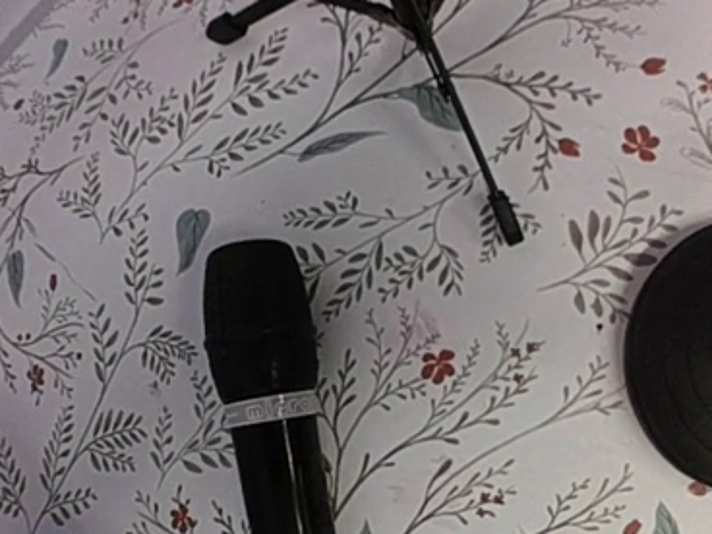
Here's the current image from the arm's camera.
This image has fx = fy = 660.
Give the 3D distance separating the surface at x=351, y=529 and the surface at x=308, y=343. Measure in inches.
The vector from the surface at x=351, y=529 to the surface at x=308, y=343 has a length of 3 in.
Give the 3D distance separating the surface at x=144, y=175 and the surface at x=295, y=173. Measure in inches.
The vector from the surface at x=144, y=175 to the surface at x=295, y=173 has a length of 3 in.
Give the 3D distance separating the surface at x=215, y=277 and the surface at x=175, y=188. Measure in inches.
The vector from the surface at x=215, y=277 to the surface at x=175, y=188 has a length of 3 in.
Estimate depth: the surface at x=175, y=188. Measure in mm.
From the viewpoint of this photo, the surface at x=175, y=188 is 320 mm away.
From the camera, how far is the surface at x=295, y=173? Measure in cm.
The distance between the lens and the surface at x=295, y=173 is 30 cm.
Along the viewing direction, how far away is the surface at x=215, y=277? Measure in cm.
The surface at x=215, y=277 is at a depth of 26 cm.
